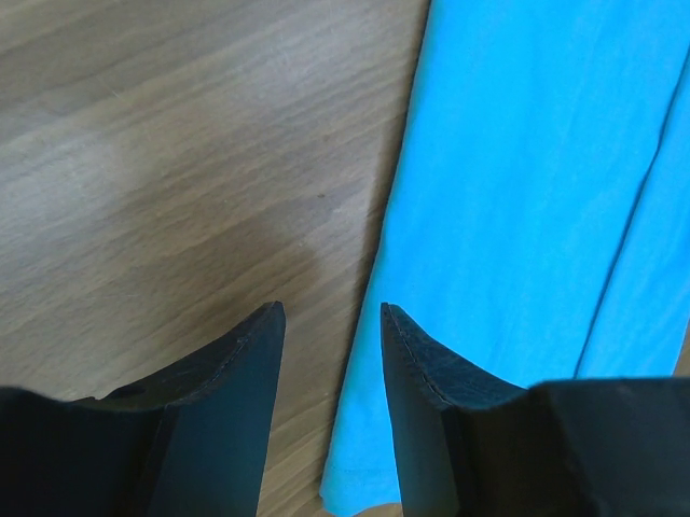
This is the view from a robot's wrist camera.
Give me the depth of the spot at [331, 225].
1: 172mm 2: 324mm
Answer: 1
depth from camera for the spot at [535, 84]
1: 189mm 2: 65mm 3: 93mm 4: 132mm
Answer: 1
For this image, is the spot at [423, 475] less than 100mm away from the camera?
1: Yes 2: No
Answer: 1
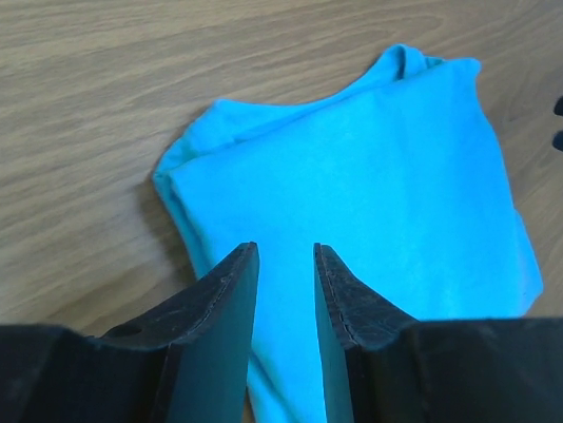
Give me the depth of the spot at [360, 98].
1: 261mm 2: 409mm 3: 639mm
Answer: 1
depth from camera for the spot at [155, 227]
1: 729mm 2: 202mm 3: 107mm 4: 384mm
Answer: 2
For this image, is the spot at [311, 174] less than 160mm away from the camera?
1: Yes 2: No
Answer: 2
